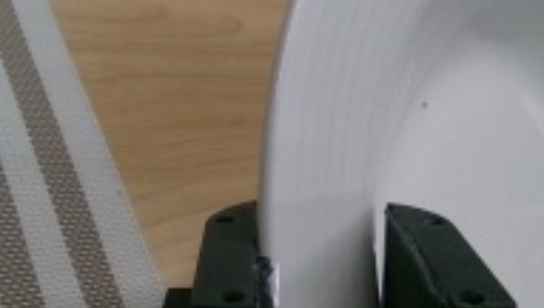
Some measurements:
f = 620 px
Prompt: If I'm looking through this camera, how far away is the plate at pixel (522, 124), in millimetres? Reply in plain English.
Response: Seen from the camera, the plate at pixel (522, 124) lies at a depth of 185 millimetres.

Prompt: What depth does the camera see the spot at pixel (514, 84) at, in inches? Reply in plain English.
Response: Looking through the camera, the spot at pixel (514, 84) is about 7.2 inches away.

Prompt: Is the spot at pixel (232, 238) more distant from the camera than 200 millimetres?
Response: no

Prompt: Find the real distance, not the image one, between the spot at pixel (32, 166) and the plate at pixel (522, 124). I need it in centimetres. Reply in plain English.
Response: The real-world distance between the spot at pixel (32, 166) and the plate at pixel (522, 124) is approximately 15.0 centimetres.

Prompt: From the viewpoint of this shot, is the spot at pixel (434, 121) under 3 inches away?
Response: no

